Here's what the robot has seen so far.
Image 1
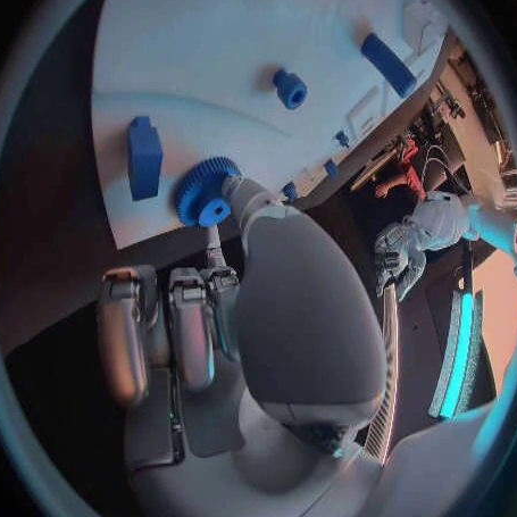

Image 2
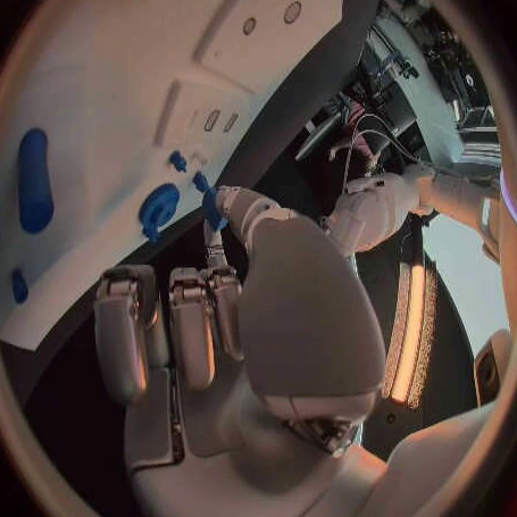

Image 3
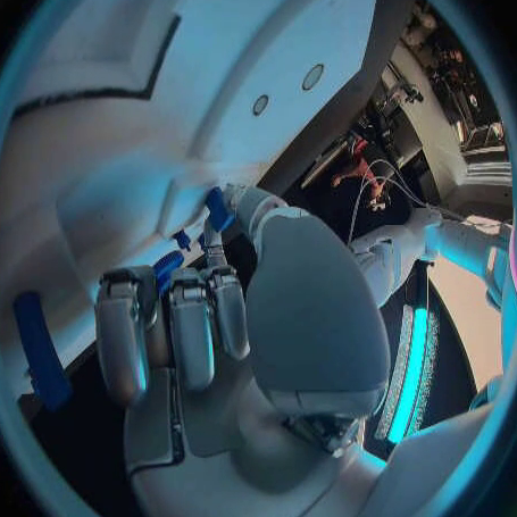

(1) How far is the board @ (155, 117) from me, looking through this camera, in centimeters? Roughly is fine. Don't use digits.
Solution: four centimetres
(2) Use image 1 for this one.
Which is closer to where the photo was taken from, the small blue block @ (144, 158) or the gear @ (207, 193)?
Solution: the small blue block
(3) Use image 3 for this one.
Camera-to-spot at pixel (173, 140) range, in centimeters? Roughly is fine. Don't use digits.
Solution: six centimetres
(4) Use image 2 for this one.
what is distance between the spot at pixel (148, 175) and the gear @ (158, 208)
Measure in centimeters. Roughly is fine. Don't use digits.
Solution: five centimetres
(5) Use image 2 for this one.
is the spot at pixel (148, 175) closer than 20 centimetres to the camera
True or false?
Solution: true
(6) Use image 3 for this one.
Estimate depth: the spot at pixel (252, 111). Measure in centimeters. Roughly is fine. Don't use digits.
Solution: eight centimetres
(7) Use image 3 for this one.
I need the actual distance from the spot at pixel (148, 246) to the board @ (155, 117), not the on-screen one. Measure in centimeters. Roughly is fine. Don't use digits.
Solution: ten centimetres
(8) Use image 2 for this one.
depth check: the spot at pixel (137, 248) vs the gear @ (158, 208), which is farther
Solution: the spot at pixel (137, 248)
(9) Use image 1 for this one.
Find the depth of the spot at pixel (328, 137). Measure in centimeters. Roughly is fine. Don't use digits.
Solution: seventeen centimetres
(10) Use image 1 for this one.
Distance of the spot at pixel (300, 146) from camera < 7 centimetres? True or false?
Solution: false
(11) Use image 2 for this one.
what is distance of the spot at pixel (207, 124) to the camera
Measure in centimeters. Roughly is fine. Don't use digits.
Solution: thirteen centimetres
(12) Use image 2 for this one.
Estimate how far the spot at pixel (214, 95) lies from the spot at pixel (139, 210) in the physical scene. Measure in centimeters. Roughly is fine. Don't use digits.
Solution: fourteen centimetres
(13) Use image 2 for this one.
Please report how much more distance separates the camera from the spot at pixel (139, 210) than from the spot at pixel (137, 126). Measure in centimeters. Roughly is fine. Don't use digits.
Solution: eight centimetres
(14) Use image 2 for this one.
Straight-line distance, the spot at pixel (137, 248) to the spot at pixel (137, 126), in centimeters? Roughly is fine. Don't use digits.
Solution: twenty centimetres
